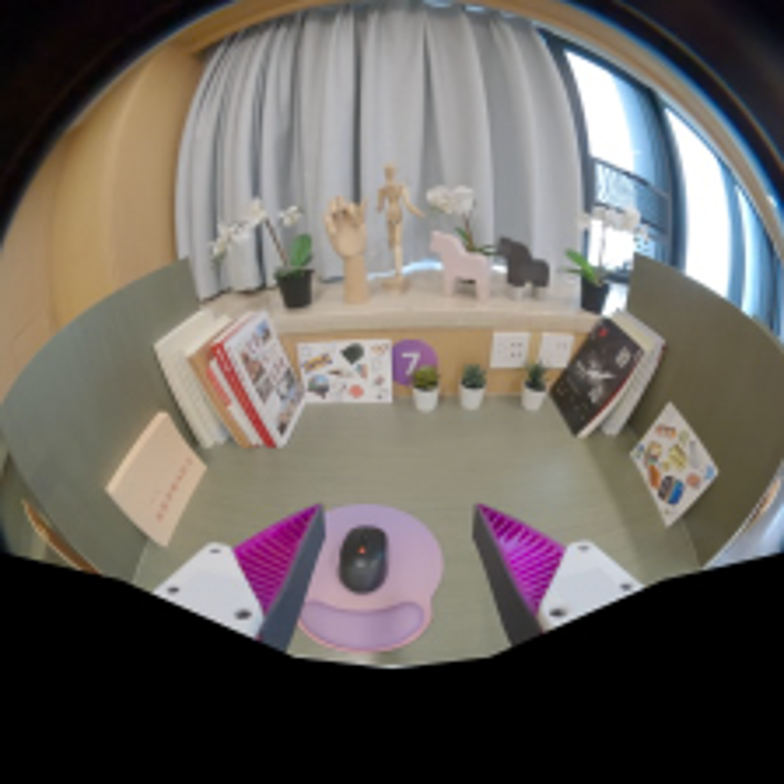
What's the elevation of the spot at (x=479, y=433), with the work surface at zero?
0.0 cm
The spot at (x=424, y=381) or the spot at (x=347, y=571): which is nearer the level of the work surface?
the spot at (x=347, y=571)
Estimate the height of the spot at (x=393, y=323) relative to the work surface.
18.6 cm
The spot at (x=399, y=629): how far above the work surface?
1.7 cm
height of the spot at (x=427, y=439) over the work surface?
0.0 cm
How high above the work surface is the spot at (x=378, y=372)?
7.7 cm
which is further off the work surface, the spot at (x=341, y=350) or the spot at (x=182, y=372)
the spot at (x=182, y=372)
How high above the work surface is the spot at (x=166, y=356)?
23.6 cm
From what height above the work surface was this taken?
42.3 cm
